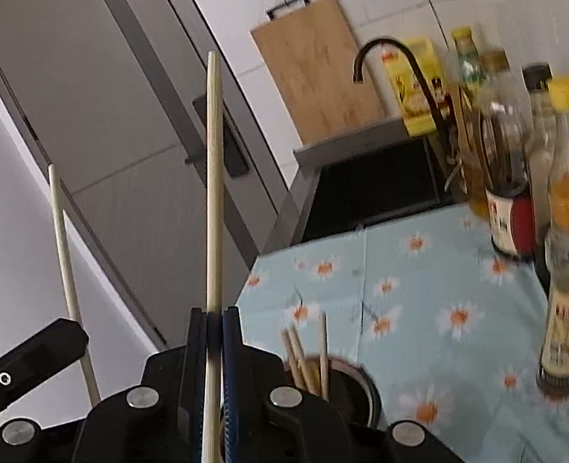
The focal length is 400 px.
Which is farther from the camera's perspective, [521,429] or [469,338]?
[469,338]

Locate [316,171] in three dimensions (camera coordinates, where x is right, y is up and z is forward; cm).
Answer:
(9.1, 16.5, 108.7)

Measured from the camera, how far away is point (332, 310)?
55.6cm

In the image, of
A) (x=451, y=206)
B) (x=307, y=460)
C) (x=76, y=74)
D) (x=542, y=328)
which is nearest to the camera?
(x=307, y=460)

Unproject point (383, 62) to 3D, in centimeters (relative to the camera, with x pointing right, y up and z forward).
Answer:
(27.5, 43.7, 96.2)

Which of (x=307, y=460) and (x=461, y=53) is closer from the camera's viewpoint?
(x=307, y=460)

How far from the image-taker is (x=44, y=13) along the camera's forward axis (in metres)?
1.067

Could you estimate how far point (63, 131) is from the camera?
1311mm

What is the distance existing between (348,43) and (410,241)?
0.615 m

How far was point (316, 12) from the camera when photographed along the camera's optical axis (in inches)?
36.92

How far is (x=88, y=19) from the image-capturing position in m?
1.067

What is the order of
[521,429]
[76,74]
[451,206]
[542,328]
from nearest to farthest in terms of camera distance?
[521,429], [542,328], [451,206], [76,74]

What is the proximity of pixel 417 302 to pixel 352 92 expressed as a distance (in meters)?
0.713

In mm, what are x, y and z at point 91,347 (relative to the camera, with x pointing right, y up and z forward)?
(-827, -519, 1537)

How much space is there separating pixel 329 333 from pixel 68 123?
1.280 metres

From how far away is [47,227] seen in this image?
1460 mm

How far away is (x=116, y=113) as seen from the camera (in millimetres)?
1241

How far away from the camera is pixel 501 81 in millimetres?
388

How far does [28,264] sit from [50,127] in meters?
0.564

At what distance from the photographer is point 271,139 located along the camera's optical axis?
1.183 metres

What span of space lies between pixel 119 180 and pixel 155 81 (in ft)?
1.400

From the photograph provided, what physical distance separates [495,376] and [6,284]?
1539 mm

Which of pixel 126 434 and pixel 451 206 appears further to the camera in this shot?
pixel 451 206
